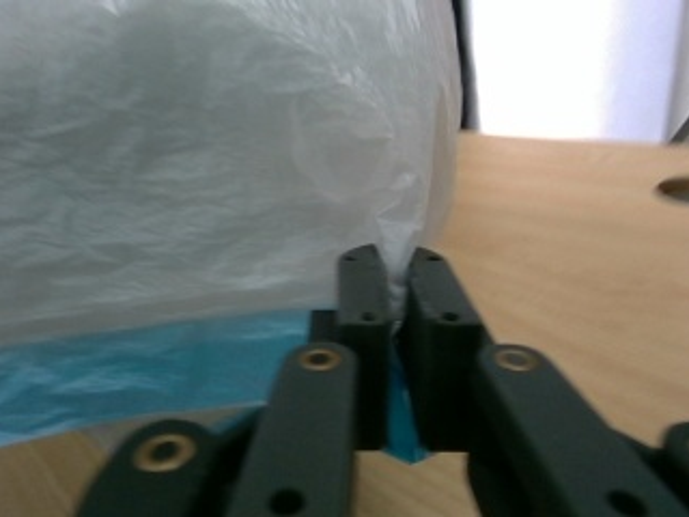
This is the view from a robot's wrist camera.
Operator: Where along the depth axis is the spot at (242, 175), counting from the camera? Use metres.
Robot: Around 0.117 metres.
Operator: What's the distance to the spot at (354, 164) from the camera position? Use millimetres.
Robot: Around 111 millimetres.
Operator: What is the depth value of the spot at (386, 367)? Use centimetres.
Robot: Around 7.6 centimetres.
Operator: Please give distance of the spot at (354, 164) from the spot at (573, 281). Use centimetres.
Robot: Around 23.8 centimetres.
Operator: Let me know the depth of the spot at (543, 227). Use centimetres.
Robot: Around 35.5 centimetres.
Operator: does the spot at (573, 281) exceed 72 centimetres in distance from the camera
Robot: No.
